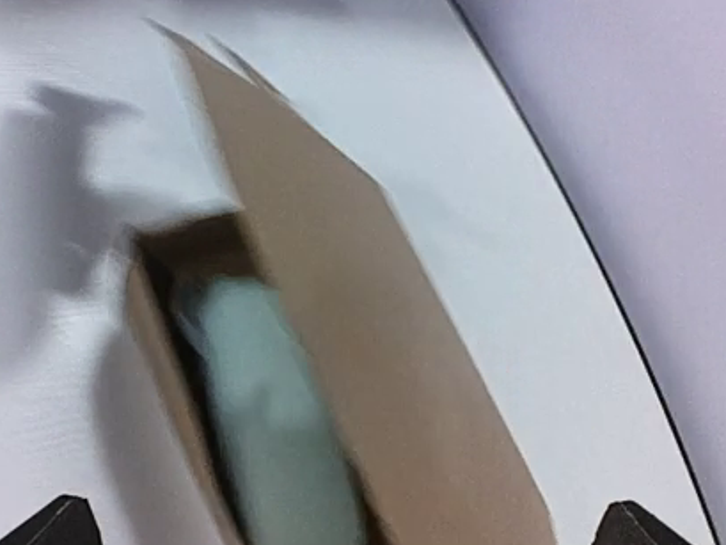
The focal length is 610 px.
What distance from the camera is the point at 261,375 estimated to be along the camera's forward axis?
14.02 inches

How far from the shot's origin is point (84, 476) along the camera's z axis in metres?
0.306

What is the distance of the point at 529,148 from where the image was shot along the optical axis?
67.1 centimetres

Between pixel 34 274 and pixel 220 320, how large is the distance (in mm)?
124

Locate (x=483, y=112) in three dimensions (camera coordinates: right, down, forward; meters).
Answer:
(0.137, -0.179, 0.661)

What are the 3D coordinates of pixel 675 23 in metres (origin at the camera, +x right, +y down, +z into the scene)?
(0.328, -0.253, 0.538)

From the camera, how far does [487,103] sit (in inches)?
26.54

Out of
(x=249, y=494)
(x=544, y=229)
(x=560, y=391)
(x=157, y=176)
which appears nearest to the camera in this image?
(x=249, y=494)

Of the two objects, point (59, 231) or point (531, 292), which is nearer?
point (59, 231)

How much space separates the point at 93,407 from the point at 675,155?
1.884 ft

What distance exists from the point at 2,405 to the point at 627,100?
636 mm

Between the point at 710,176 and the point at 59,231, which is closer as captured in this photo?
the point at 59,231

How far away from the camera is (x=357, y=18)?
2.084ft

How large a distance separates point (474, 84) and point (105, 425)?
0.550m

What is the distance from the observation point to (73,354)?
13.21 inches

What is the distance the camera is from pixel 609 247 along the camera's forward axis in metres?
0.648

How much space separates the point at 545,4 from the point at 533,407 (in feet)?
1.572

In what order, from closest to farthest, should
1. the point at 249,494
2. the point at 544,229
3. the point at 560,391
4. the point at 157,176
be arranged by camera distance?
the point at 249,494 < the point at 157,176 < the point at 560,391 < the point at 544,229

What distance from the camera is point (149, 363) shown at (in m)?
0.354

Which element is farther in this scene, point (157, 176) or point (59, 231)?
point (157, 176)

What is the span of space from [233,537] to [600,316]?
0.425 metres

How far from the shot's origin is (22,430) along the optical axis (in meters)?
0.300

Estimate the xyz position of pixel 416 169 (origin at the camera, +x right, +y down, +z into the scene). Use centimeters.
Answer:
(4.9, -9.5, 55.6)
